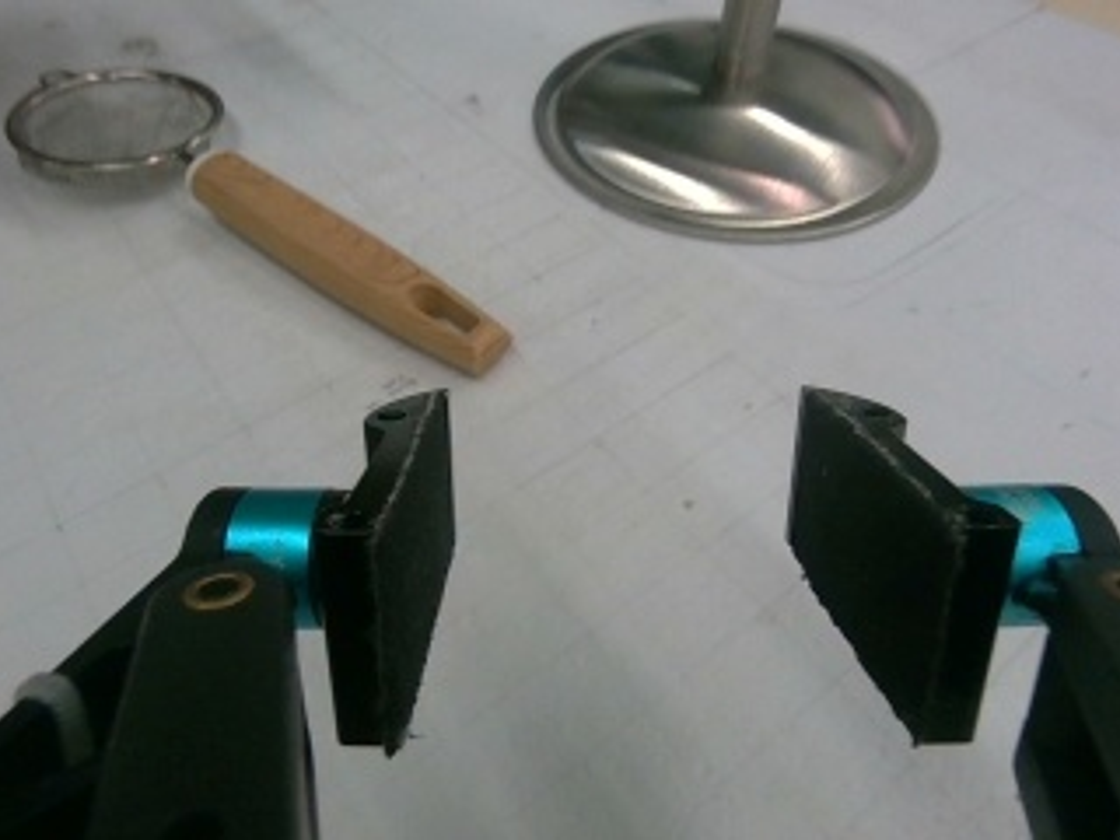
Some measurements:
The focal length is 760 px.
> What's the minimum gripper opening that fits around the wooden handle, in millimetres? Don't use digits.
Twenty-one millimetres.
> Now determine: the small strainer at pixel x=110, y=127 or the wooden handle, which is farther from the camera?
The small strainer.
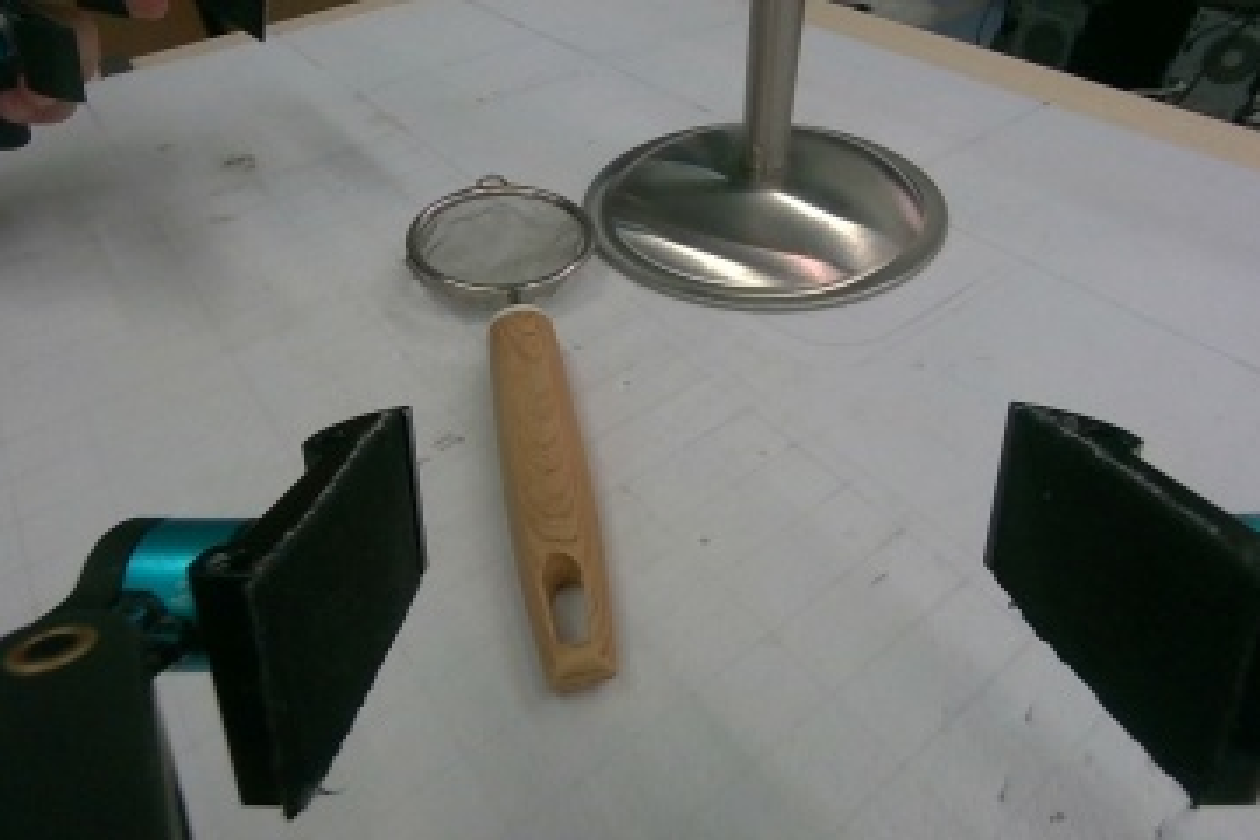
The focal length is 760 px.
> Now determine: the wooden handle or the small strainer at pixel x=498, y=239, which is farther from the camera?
The small strainer.
